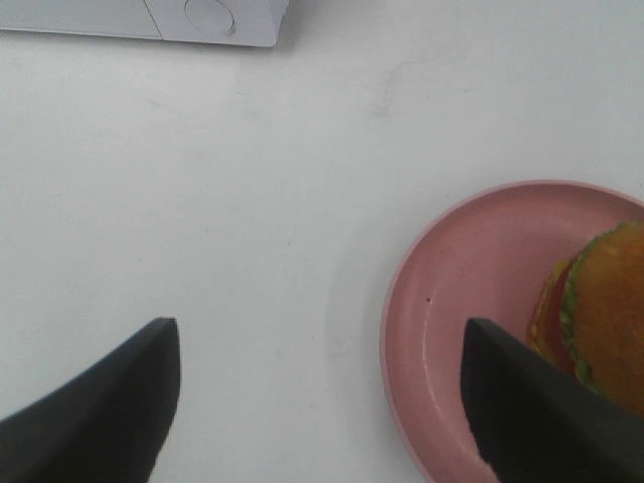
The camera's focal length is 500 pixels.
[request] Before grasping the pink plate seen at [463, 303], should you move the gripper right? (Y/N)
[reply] Y
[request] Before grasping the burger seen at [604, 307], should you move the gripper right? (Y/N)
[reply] Y
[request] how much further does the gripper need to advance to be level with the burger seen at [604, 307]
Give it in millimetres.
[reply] approximately 105 millimetres
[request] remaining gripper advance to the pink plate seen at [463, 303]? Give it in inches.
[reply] approximately 7.0 inches
